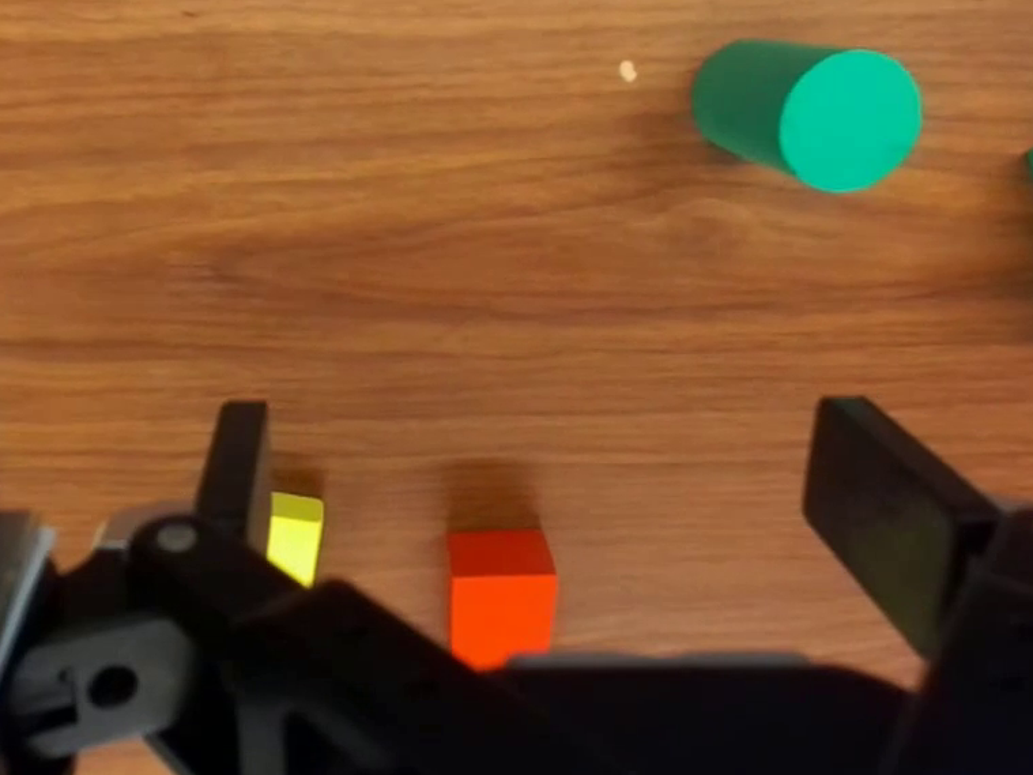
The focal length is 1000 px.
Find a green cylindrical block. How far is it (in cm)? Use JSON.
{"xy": [807, 108], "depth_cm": 21.4}
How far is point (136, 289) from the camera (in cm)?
28.9
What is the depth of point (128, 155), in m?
0.28
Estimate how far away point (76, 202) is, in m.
0.28
